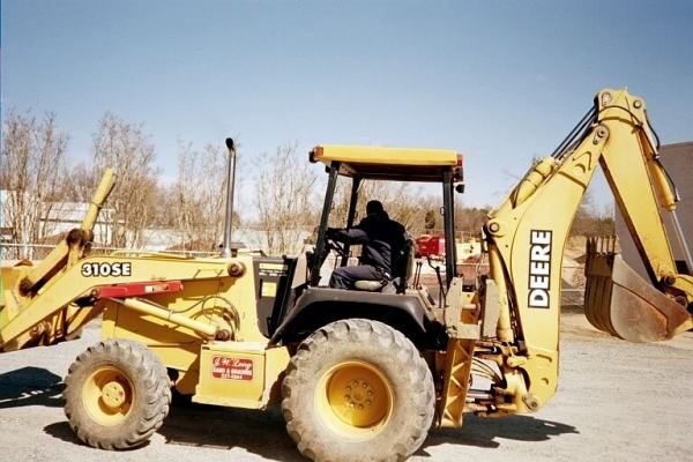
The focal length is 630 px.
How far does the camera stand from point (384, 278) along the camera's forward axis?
5707 mm

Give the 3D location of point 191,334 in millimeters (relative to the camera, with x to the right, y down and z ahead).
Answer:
(-1513, 1007, 6152)

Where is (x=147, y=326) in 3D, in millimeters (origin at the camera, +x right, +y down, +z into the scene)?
(-1987, 950, 6301)

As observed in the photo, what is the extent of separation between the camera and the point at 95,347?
19.2 ft

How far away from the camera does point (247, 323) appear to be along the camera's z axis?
621 centimetres

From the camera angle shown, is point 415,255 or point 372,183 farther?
point 372,183

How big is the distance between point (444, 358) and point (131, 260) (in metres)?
3.23

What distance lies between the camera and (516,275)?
5.66 metres

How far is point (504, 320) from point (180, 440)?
322cm

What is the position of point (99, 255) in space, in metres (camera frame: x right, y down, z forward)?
(-2.49, 0.25, 6.37)

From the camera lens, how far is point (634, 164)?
230 inches

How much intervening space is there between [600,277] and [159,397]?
425cm

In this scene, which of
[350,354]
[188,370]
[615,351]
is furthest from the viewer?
[615,351]

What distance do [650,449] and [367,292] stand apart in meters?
3.14

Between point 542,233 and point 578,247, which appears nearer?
point 542,233

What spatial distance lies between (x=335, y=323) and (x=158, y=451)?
1.99 meters

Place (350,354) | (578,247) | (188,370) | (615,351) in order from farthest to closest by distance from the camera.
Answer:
(578,247) > (615,351) > (188,370) > (350,354)

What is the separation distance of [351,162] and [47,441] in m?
3.77

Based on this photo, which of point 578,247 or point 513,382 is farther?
point 578,247

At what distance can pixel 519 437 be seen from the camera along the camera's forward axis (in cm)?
634

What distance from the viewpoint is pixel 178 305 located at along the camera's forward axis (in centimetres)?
640

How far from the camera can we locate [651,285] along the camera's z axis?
19.1 feet

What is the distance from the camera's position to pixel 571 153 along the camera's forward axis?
5.92 m
